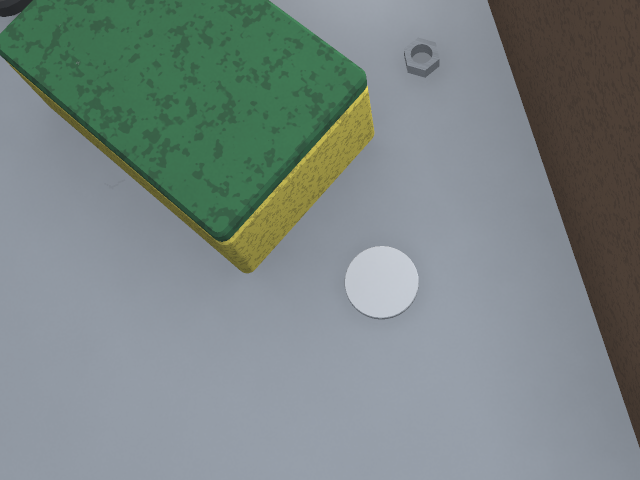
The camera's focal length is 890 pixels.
> What's the camera's distance to the coin at x=381, y=282 (cm)? Roughly is fine. Digits only.
25
> Report the depth value at the spot at pixel x=200, y=159. In cm, please. Roughly is fine. Digits only.
23
> How far off is the nut at x=419, y=48 from whoever took this picture (cm)? Roughly is fine. Digits only.
27
> Okay, the spot at pixel x=238, y=103 versus the spot at pixel x=67, y=152: which one's closer to the camera?
spot at pixel x=238, y=103
> closer to camera: the spot at pixel x=447, y=44 or the spot at pixel x=161, y=86?
spot at pixel x=161, y=86
> The spot at pixel x=200, y=159 from the nut at x=419, y=48, distance (cm)? Roughly is fine. Digits only.
8
> Give me the range from the camera to the spot at pixel x=599, y=337. In cm, please. Roughly is fine. Digits only.
24
